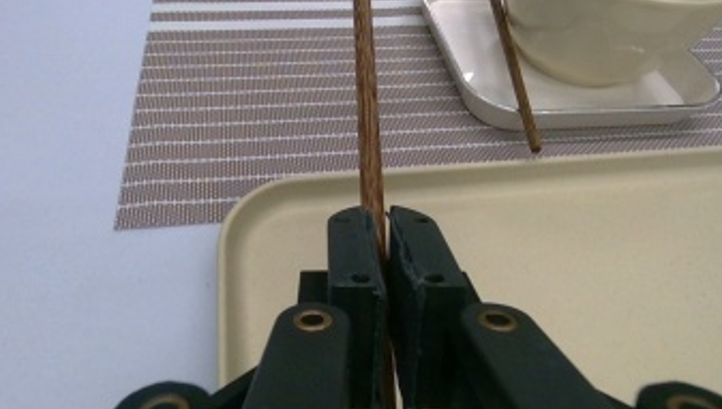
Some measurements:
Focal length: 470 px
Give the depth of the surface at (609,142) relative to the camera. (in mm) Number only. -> 260
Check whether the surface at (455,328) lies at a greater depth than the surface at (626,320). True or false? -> False
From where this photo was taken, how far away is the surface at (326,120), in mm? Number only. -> 246
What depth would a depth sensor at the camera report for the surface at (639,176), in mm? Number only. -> 238
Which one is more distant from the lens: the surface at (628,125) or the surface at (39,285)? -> surface at (628,125)
